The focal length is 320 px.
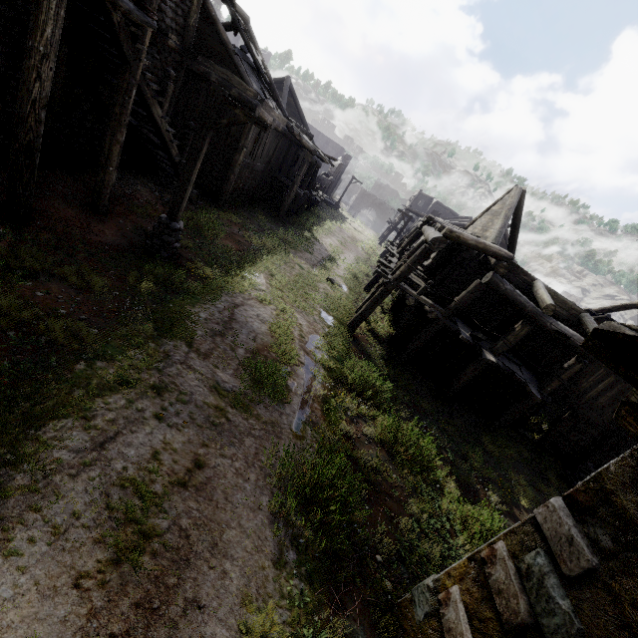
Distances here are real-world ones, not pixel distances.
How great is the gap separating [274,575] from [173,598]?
1.28 metres

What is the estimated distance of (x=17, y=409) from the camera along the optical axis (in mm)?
4133

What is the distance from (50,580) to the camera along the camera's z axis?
119 inches

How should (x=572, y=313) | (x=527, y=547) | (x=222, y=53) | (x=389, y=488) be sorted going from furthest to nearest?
(x=222, y=53) → (x=572, y=313) → (x=389, y=488) → (x=527, y=547)

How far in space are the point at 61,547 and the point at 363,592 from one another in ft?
13.0

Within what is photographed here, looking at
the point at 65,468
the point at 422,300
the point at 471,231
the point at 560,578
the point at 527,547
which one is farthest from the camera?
the point at 471,231

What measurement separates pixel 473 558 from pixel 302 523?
2256mm

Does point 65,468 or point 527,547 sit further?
point 65,468

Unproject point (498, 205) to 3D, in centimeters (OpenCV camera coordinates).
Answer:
(946, -595, 1677)

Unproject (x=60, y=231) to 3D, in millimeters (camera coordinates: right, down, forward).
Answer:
(-6367, -2147, 7852)

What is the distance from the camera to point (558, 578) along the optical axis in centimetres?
317

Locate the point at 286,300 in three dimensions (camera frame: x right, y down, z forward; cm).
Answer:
(-120, -68, 1179)

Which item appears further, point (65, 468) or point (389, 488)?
point (389, 488)

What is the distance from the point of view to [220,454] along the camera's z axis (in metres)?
5.15

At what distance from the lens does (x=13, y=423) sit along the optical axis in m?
3.97

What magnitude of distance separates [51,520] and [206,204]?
14592 mm

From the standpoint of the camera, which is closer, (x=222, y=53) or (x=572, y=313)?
(x=572, y=313)

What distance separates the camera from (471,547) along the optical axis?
6754mm

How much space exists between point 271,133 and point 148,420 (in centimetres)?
1819

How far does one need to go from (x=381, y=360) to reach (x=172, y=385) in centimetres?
858

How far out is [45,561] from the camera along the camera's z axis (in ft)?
10.2

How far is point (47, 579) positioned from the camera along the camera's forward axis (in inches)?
118

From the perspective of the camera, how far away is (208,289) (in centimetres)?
919
